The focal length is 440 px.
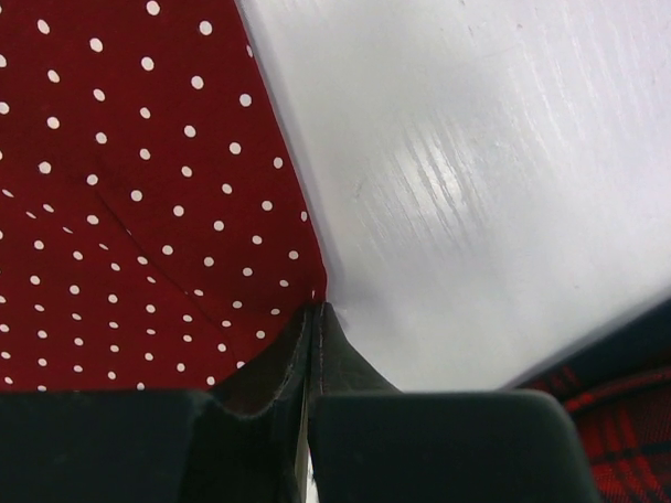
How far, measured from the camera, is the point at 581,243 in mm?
143

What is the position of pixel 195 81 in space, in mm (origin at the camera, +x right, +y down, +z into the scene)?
(-38, -47, 119)

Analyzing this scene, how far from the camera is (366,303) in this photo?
0.155 meters

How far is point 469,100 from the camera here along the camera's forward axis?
124 mm

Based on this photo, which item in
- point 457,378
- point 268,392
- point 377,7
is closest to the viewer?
point 268,392

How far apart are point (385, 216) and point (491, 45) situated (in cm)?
5.6

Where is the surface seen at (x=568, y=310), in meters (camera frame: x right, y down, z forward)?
(0.083, 0.021, 0.155)

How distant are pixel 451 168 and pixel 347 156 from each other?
0.032 m

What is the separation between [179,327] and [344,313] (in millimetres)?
59

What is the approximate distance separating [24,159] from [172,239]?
0.047 meters

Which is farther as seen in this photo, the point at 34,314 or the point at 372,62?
the point at 34,314

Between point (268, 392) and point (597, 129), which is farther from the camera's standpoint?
point (597, 129)

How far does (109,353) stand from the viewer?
0.521 ft

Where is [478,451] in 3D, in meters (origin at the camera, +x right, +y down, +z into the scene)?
(0.010, 0.014, 0.031)

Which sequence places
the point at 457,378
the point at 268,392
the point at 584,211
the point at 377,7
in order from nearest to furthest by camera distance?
the point at 268,392
the point at 377,7
the point at 584,211
the point at 457,378

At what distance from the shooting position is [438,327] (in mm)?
159

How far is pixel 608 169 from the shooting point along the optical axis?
0.433 ft

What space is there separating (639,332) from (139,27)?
0.603 ft

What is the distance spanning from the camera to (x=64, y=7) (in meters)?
0.110

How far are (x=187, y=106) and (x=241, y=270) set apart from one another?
53mm

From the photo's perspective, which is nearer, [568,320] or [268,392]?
[268,392]

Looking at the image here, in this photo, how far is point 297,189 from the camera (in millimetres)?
133

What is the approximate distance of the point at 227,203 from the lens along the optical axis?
0.438 feet
